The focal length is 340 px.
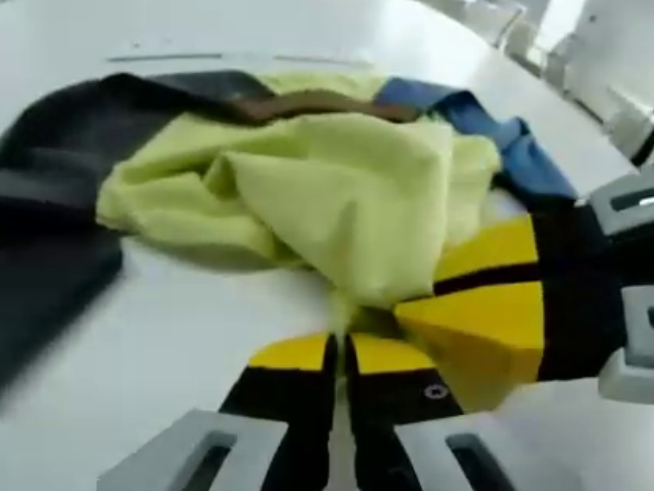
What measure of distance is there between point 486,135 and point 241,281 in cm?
25.2

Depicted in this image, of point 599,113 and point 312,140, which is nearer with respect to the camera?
point 312,140

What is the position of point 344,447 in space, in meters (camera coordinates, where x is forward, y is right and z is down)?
(0.106, 0.006, 0.074)

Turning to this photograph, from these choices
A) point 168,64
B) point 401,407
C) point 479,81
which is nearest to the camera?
point 401,407

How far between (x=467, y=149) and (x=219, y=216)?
0.175 m

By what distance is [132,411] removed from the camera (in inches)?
3.81

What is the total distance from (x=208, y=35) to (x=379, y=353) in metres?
0.370

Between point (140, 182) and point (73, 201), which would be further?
point (140, 182)

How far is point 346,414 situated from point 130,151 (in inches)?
7.03

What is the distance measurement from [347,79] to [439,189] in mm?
170

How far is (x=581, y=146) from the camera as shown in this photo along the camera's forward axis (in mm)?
349

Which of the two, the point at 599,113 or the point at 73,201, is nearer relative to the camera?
the point at 73,201

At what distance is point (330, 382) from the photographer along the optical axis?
9.1 cm

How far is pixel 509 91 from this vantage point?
40.7 centimetres

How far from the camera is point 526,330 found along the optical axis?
7.3 cm

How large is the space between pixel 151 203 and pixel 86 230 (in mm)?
36

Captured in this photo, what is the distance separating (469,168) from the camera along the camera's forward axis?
20.4 centimetres

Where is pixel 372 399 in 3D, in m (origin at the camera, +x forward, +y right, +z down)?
(0.078, 0.011, 0.039)

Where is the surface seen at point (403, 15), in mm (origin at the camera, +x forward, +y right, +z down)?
(597, 167, -498)

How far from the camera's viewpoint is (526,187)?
0.728 ft

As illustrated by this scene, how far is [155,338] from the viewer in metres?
0.117

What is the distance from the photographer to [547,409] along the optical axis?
123mm

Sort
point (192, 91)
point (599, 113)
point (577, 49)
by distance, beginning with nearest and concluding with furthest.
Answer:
point (192, 91) < point (577, 49) < point (599, 113)
